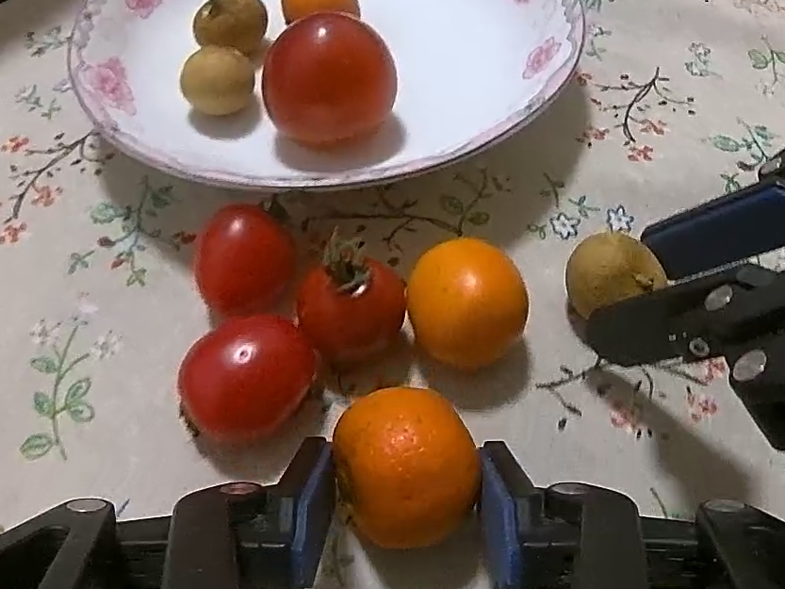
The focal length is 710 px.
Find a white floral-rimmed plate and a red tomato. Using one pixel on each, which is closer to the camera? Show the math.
White floral-rimmed plate: at (477, 12), depth ≈ 25.4 cm
Red tomato: at (247, 374), depth ≈ 15.8 cm
Compare the depths: 15.8 < 25.4
Closer: red tomato
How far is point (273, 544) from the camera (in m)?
0.101
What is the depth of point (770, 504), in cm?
16.5
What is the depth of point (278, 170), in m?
0.210
